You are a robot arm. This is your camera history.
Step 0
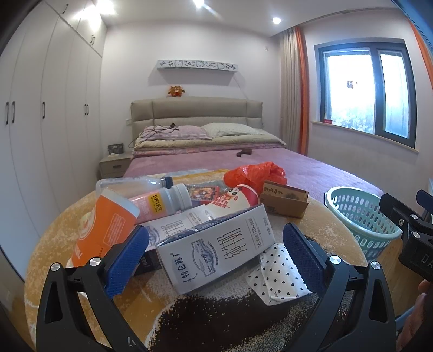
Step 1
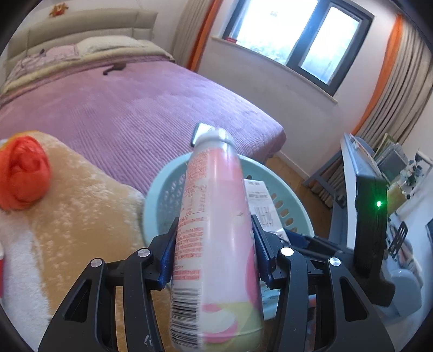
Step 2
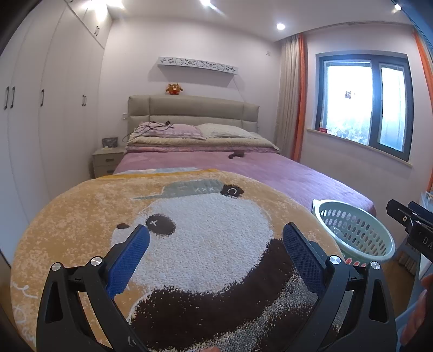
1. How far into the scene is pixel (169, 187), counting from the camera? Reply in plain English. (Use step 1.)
Looks like 0.2 metres.
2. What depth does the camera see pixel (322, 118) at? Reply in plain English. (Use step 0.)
Pixel (322, 118) sits about 2.0 metres away.
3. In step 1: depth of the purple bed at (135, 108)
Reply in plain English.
Around 0.6 metres.
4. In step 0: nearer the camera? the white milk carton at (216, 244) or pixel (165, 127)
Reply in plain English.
The white milk carton at (216, 244) is nearer the lens.
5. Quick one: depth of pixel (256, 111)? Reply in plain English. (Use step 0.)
Roughly 2.4 metres.
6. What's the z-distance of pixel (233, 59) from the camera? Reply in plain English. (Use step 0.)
Maybe 2.1 metres.
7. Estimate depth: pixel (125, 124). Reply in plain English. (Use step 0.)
2.0 metres, roughly.
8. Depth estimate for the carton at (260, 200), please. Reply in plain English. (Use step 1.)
Around 0.2 metres.
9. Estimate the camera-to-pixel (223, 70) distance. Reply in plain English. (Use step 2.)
I'd estimate 2.1 metres.
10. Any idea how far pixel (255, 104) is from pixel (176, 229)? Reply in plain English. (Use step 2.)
Roughly 2.7 metres in a straight line.
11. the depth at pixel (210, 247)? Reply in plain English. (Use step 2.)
0.2 metres.
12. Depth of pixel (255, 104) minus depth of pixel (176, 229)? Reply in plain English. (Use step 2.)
2.3 metres more distance.
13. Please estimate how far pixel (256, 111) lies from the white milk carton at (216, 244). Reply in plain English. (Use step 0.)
I'd say 2.6 metres.
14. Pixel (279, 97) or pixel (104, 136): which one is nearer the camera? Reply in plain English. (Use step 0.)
Should be pixel (104, 136).
